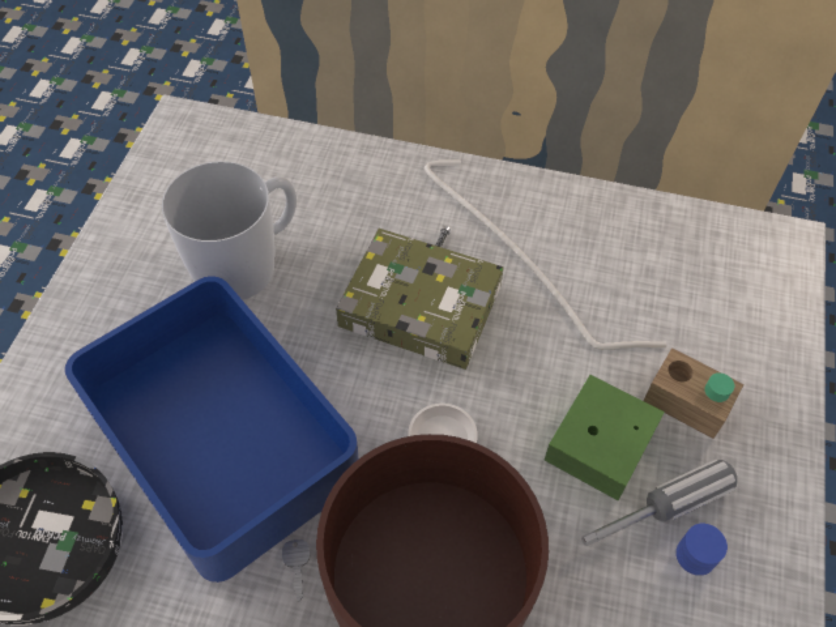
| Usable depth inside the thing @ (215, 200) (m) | 0.088 |
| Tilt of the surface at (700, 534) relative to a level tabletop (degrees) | 0 |
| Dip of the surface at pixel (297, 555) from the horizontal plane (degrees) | 0 |
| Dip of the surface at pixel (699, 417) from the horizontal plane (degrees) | 89 |
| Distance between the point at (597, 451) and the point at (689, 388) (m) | 0.096 |
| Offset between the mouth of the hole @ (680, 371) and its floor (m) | 0.015 |
